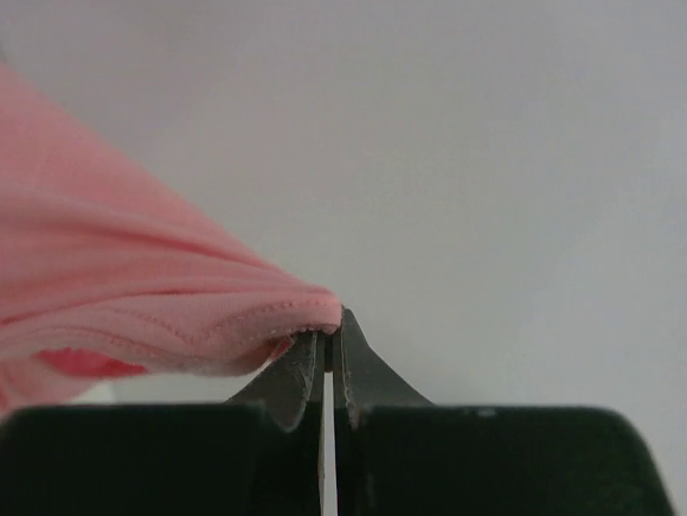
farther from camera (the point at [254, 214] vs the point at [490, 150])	The point at [254, 214].
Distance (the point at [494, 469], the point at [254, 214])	372 millimeters.
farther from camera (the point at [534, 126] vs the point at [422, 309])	The point at [422, 309].
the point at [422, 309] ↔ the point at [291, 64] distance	215 millimeters.
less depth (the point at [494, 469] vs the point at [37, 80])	The point at [494, 469].
